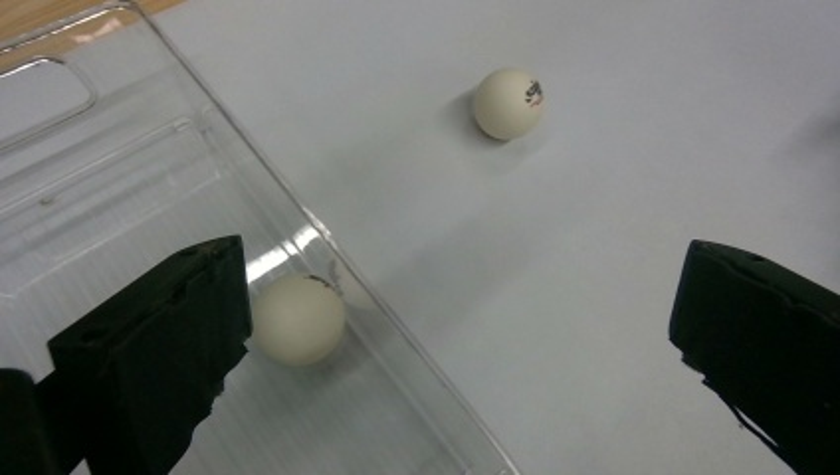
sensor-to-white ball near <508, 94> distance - 23.0 cm
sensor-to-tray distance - 22.4 cm
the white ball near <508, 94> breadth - 3.7 cm
